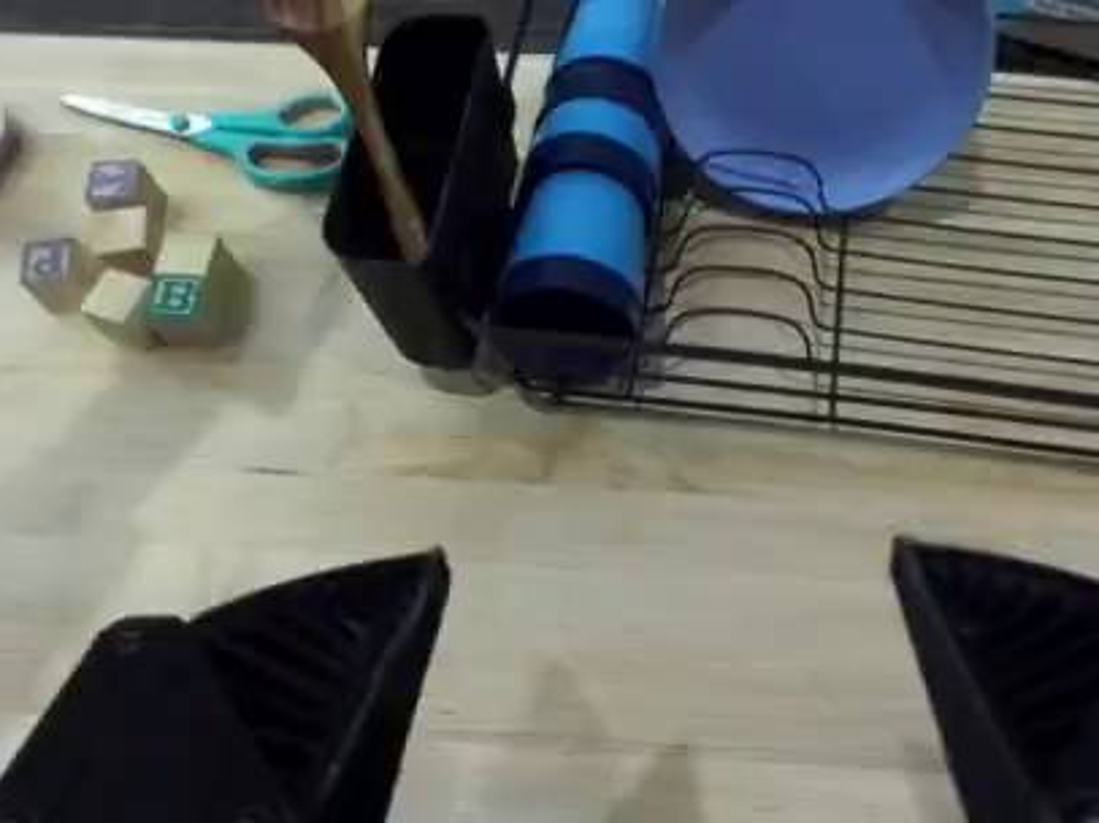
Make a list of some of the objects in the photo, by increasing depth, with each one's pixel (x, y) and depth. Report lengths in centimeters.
blue cup: [569, 304], 50.8 cm
blue cup: [613, 139], 51.9 cm
black utensil holder: [447, 109], 54.3 cm
wooden alphabet block: [117, 304], 55.3 cm
wooden alphabet block: [201, 293], 55.8 cm
blue plate: [789, 106], 55.8 cm
wooden alphabet block: [58, 272], 56.2 cm
wooden alphabet block: [128, 239], 57.1 cm
wooden alphabet block: [112, 185], 58.8 cm
teal scissors: [301, 144], 62.8 cm

